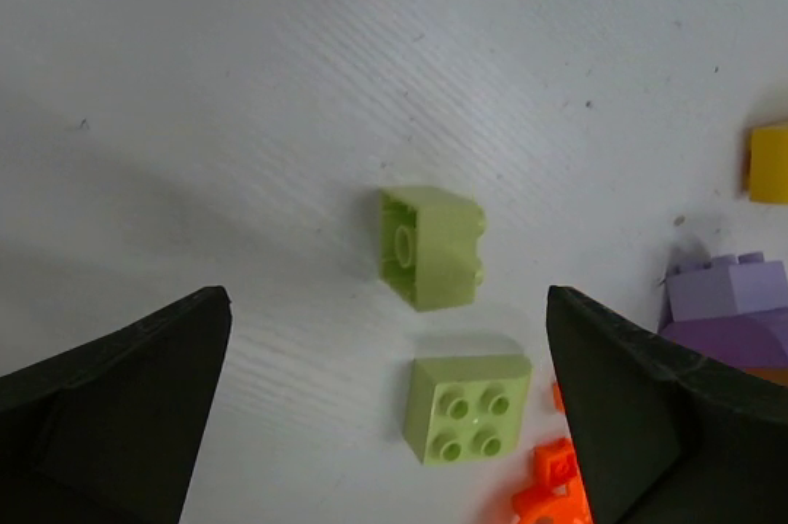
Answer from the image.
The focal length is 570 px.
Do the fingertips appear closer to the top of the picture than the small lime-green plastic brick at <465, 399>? Yes.
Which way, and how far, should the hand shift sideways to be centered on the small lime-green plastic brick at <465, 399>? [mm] 26 mm right.
